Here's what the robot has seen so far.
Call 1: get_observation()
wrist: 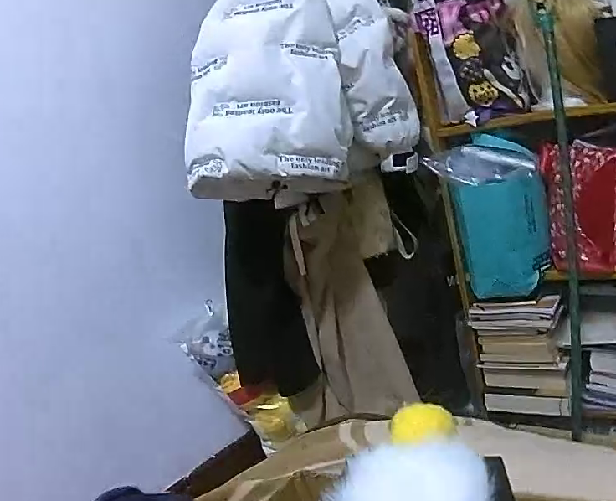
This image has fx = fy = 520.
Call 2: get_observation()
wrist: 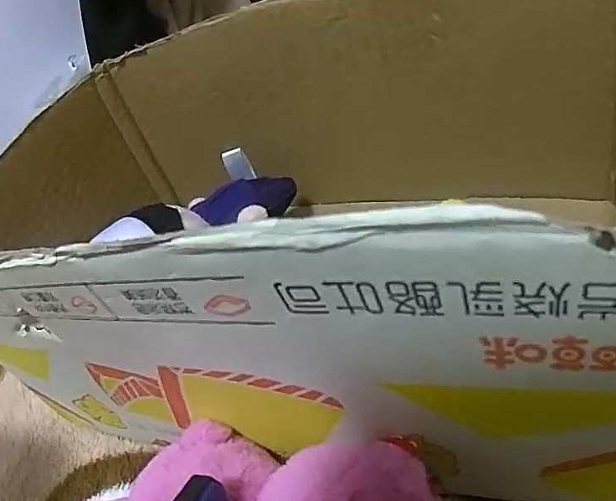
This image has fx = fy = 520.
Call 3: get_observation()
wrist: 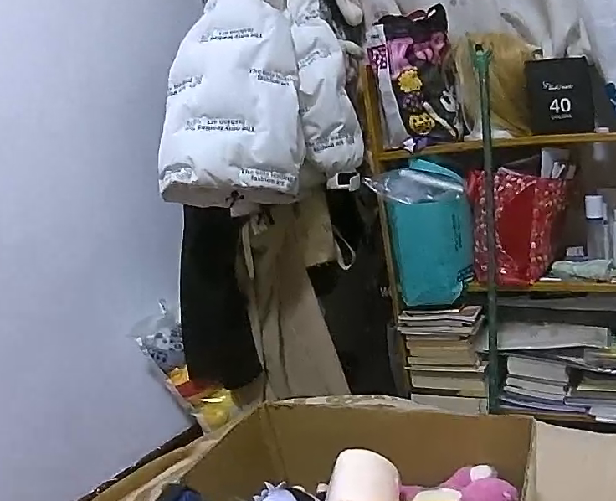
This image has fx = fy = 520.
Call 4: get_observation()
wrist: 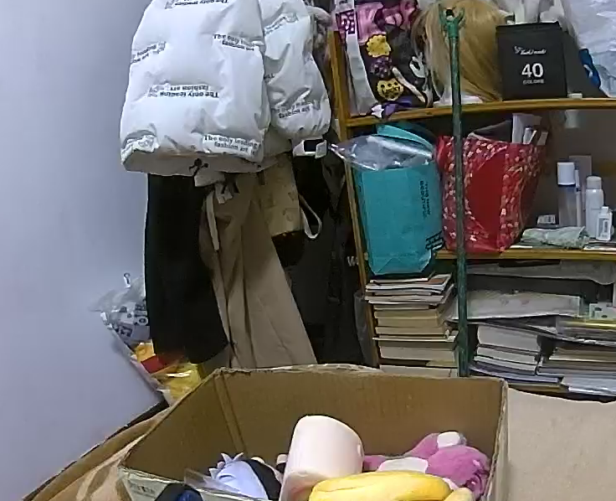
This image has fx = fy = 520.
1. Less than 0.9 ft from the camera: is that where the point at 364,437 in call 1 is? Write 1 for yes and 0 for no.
0
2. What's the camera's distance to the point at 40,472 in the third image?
approximately 3.6 ft
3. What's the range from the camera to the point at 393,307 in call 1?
approximately 4.0 ft
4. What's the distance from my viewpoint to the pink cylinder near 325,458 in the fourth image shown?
approximately 1.0 ft
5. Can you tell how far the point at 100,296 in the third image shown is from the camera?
approximately 4.2 ft
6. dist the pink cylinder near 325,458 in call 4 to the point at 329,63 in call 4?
approximately 3.3 ft
